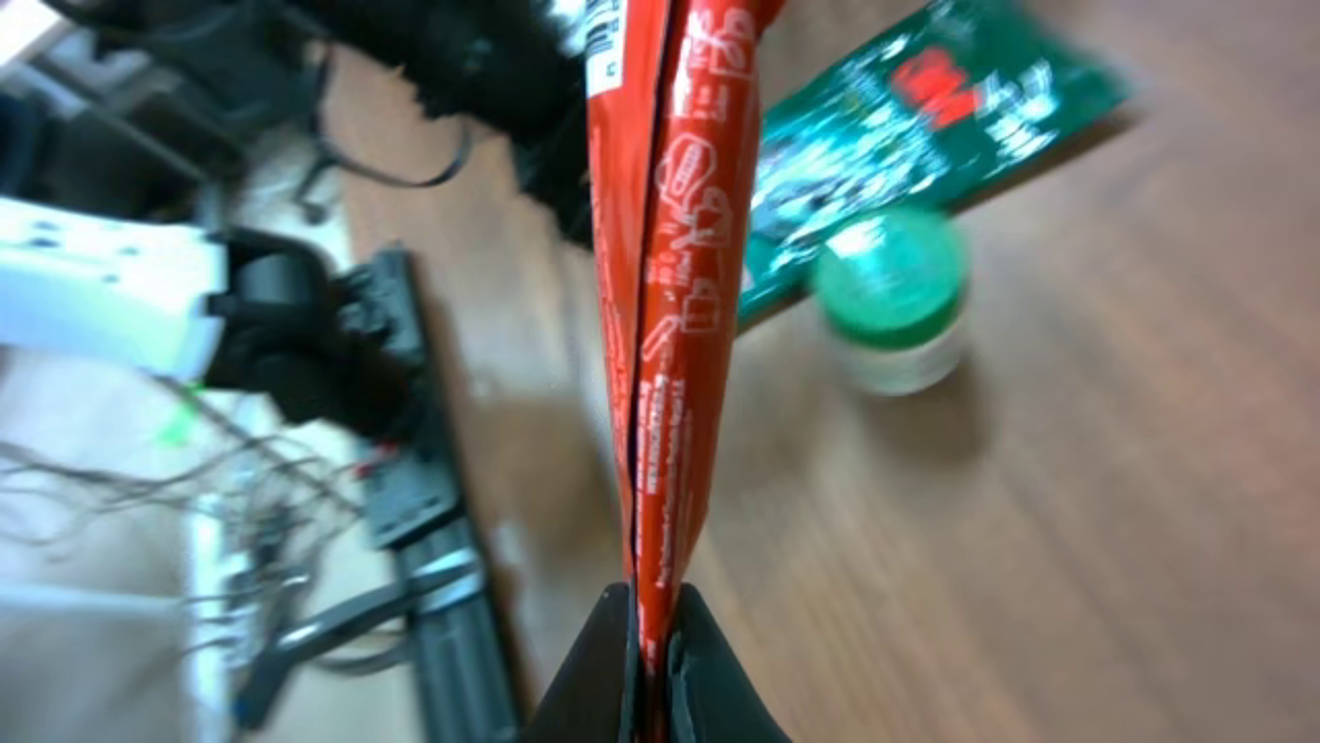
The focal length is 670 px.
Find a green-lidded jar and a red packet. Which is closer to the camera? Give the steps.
Green-lidded jar: pixel (892, 275), depth ≈ 29.4 cm
Red packet: pixel (671, 50), depth ≈ 7.7 cm
Compare the depths: 7.7 < 29.4
Answer: red packet
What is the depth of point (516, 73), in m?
0.262
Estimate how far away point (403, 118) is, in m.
0.629
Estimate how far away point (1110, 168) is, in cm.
36.1
